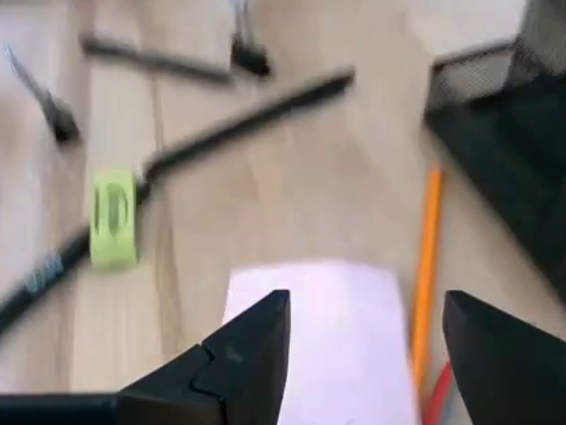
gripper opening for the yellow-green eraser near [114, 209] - 2.1 cm
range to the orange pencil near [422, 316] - 17.9 cm
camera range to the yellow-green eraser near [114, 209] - 21.1 cm
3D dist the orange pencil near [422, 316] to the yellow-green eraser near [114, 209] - 15.4 cm
